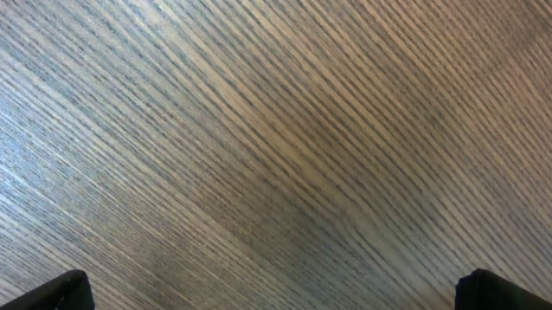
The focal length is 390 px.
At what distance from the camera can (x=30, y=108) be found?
128 mm

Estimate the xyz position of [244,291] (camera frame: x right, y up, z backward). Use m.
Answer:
(-0.012, -0.051, -0.145)

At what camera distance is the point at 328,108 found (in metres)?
0.13

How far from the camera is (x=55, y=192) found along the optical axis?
13.5 cm

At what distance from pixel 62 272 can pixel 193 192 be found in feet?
0.19

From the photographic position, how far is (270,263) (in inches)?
5.62

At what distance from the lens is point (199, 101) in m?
0.13

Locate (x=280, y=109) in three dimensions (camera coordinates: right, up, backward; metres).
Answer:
(0.001, 0.016, -0.131)

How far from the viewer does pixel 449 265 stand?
14.5cm

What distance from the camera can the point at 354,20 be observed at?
0.413ft

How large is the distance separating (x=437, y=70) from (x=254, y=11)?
0.07 meters

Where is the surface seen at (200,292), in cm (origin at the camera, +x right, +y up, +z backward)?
(-2.8, -5.2, -14.4)

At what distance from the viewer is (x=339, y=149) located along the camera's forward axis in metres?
0.14

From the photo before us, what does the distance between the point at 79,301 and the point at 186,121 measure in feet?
0.21

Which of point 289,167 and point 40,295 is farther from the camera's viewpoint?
point 289,167

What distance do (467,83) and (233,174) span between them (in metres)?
0.09

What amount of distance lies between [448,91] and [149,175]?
10.8 centimetres

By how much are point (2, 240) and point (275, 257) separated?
98 millimetres

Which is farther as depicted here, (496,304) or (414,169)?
(414,169)

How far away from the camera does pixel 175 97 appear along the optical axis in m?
0.13

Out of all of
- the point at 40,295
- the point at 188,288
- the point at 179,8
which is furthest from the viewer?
the point at 188,288

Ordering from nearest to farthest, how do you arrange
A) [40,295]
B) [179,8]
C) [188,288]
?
[40,295] < [179,8] < [188,288]
